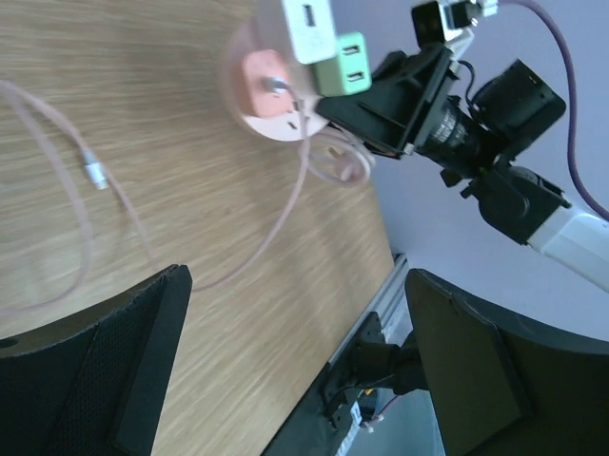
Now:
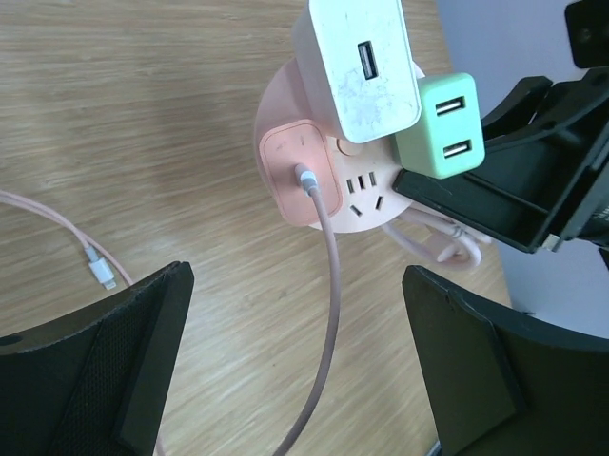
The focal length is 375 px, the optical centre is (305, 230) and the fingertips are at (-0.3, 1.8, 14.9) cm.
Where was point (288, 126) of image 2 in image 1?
[260, 53]
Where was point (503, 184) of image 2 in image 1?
[380, 110]
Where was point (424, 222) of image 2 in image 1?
[333, 143]
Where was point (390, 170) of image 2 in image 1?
[313, 99]
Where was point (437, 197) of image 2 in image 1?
[342, 116]
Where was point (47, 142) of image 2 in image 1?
[41, 63]
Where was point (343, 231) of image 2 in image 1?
[284, 140]
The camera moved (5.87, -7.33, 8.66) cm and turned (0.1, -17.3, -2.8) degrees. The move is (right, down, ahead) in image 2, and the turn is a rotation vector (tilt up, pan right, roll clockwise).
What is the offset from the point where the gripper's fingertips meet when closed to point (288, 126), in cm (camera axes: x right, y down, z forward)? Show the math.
In image 1: (260, 53)
Lens distortion: small
Without the rotation = (260, 53) rotated by (-0.1, 17.3, 2.8) degrees = (383, 52)
Shift in x = 383 - 288 = 95 px
Pixels from centre = 383 - 305 = 78 px
Depth = (focal length · move right - pixels from centre · move ahead) / shift = (375 · 5.87 - 78 · 8.66) / 95 = (2201.25 - 675.48) / 95 = 1525.77 / 95 = 16.1 cm
Right of the camera = (x - centre x) · depth / focal length = (288 - 305) · 16.1 / 375 = -0.7 cm
Down from the camera = (y - centre y) · depth / focal length = (126 - 230) · 16.1 / 375 = -4.5 cm
Offset = (right, down, depth) - fingertips = (-0.7, -4.5, 16.1) - (-0.3, 1.8, 14.9) = (-0.4, -6.3, 1.2) cm
Is that point where the fingertips would close? no
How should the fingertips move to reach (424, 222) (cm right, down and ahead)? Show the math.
In image 1: (333, 143)
Lens distortion: small
Without the rotation = (333, 143) rotated by (-0.1, 17.3, 2.8) degrees = (458, 142)
Shift in y = 142 - 222 = -80 px
Pixels from centre = 142 - 230 = -88 px
Depth = (focal length · move down - pixels from centre · move ahead) / shift = (375 · (-7.33) - (-88) · 8.66) / (-80) = (-2748.75 - (-762.08)) / (-80) = -1986.67 / (-80) = 24.8 cm
Right of the camera = (x - centre x) · depth / focal length = (424 - 305) · 24.8 / 375 = 7.9 cm
Down from the camera = (y - centre y) · depth / focal length = (222 - 230) · 24.8 / 375 = -0.5 cm
Offset = (right, down, depth) - fingertips = (7.9, -0.5, 24.8) - (-0.3, 1.8, 14.9) = (8.2, -2.3, 9.9) cm
Is that point where the fingertips would close? no
